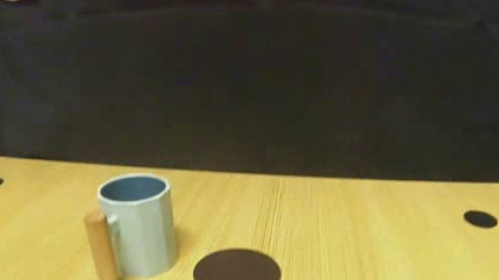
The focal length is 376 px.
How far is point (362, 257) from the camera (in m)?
0.367
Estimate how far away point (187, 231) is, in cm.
43.3
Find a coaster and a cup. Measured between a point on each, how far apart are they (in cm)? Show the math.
Coaster: at (239, 274), depth ≈ 35.1 cm
Cup: at (138, 224), depth ≈ 32.4 cm
Difference in the image plane ≈ 10.9 cm
Depth difference = 35.1 − 32.4 = 2.7 cm
Distance = √(difference in the image plane² + depth difference²) = √(10.9² + 2.7²) = 11.2 cm
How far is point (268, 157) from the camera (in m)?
0.582
